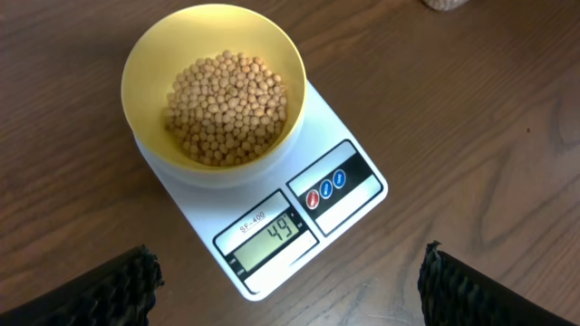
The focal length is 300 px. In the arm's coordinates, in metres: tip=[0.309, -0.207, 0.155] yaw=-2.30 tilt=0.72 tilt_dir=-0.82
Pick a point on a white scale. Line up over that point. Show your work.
White scale: pixel (266, 222)
Where the gripper would land: (276, 252)
Gap right in the image ≈ -0.009 m
Gap up in the image ≈ 0.023 m
Image right, in the arm's axes = (cos(yaw), sin(yaw)) = (cos(-2.30), sin(-2.30)) = (-0.666, -0.746)
Image up, in the arm's axes = (-sin(yaw), cos(yaw)) = (0.746, -0.666)
Move = gap right × image right + gap up × image up = -0.009 × (-0.666, -0.746) + 0.023 × (0.746, -0.666) = (0.023, -0.009) m
Goal = tip + move = (0.309, -0.207) + (0.023, -0.009) = (0.332, -0.216) m
Distance to move = √(0.023² + (-0.009)²) = 0.025 m
Lined up before moving (within 0.02 m)? 0.025 ≥ 0.02, so no
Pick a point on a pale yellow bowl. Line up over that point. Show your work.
Pale yellow bowl: pixel (208, 28)
Where the gripper would land: (276, 252)
Gap right in the image ≈ -0.056 m
Gap up in the image ≈ 0.158 m
Image right, in the arm's axes = (cos(yaw), sin(yaw)) = (cos(-2.30), sin(-2.30)) = (-0.666, -0.746)
Image up, in the arm's axes = (-sin(yaw), cos(yaw)) = (0.746, -0.666)
Move = gap right × image right + gap up × image up = -0.056 × (-0.666, -0.746) + 0.158 × (0.746, -0.666) = (0.155, -0.063) m
Goal = tip + move = (0.309, -0.207) + (0.155, -0.063) = (0.464, -0.270) m
Distance to move = √(0.155² + (-0.063)²) = 0.167 m
Lined up before moving (within 0.02 m)? 0.167 ≥ 0.02, so no
